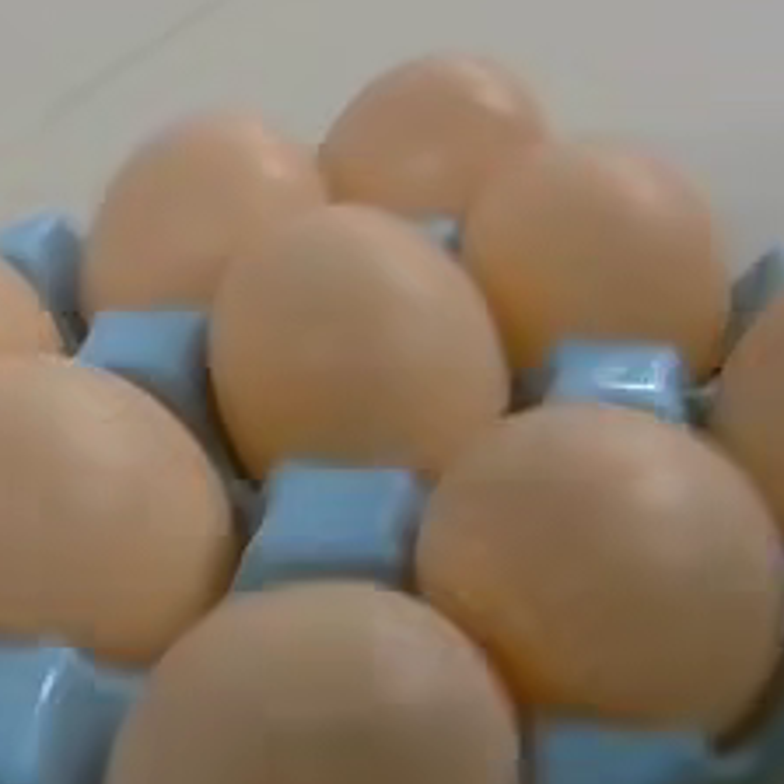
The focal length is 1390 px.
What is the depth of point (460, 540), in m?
0.158
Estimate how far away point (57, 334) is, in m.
0.225
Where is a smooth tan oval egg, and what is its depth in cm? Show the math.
Position in the image: (593, 540)
Edge pixels: (583, 712), (632, 411)
Apparent size = √((632 - 583)² + (712 - 411)²) = 305 px
True size ≈ 3.5 cm
Depth = focal length · true size / apparent size = 1390 · 3.5 / 305 = 16.0 cm
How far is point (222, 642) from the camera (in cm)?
14.5
